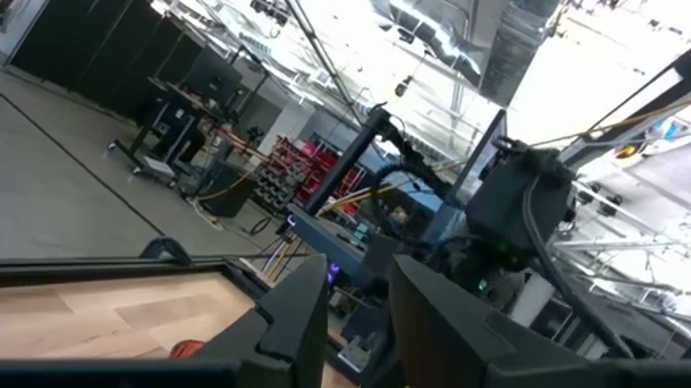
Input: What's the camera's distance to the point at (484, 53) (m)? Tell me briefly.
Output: Close to 3.81 m.
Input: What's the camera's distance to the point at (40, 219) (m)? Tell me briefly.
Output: Close to 2.34 m.
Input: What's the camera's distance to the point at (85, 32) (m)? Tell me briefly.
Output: Close to 4.42 m.
